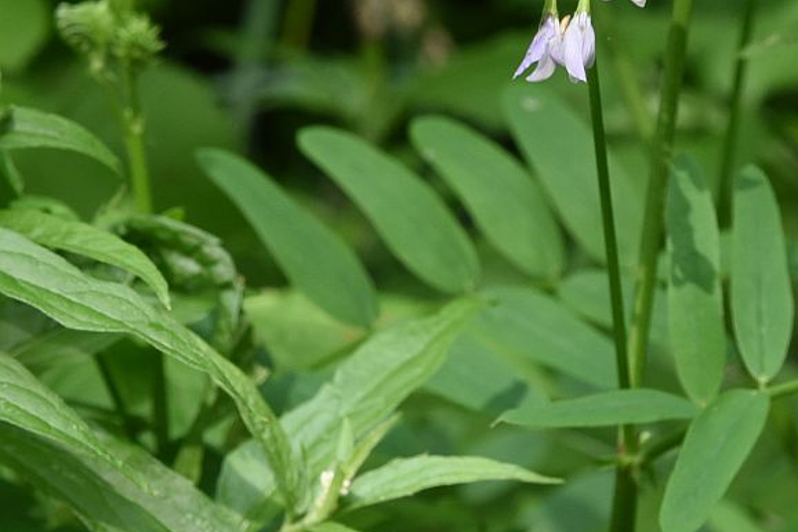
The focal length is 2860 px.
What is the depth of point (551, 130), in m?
0.494
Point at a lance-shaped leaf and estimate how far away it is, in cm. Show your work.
Location: (351, 404)
Edge pixels: (228, 503), (472, 303)
Size in pixels = √((472 - 228)² + (503 - 303)²) = 315 px
Physical size ≈ 4.6 cm
Depth = focal length × physical size / size in pixels = 2860 × 4.6 / 315 = 41.8 cm
